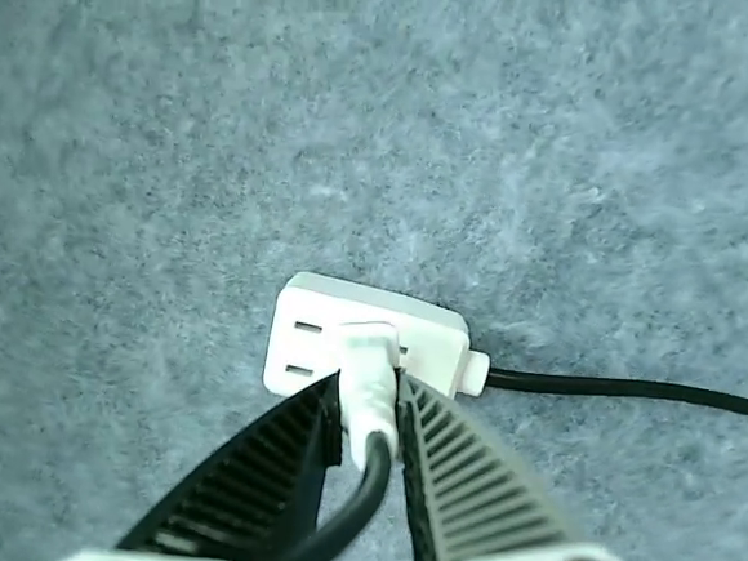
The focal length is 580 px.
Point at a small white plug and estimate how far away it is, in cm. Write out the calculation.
Location: (368, 383)
Edges: (339, 397), (396, 395)
Span in pixels = sqrt((396 - 339)**2 + (397 - 395)**2) = 57 px
Actual span ~ 1.2 cm
Distance = focal length * actual span / span in pixels = 580 * 1.2 / 57 = 12.2 cm
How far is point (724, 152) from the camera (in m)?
0.136
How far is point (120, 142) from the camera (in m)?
0.153
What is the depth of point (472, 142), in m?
0.142
